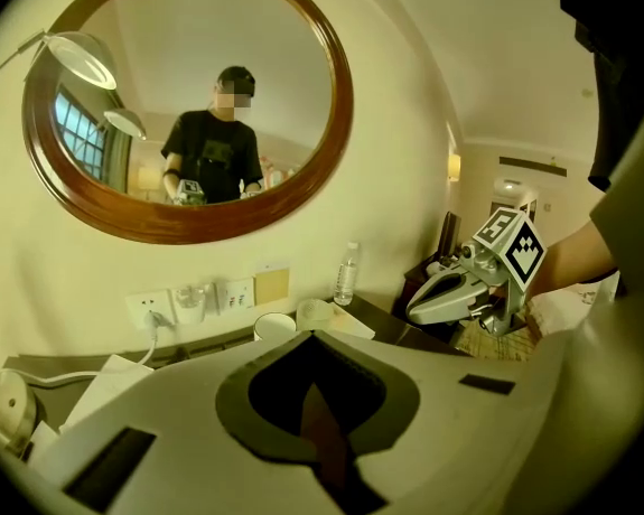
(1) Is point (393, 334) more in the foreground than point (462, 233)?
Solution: Yes.
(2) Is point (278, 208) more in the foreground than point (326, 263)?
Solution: Yes.
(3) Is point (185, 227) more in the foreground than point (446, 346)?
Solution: Yes.
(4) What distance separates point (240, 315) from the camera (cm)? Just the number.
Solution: 39.9
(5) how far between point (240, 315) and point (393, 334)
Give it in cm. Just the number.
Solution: 43.3
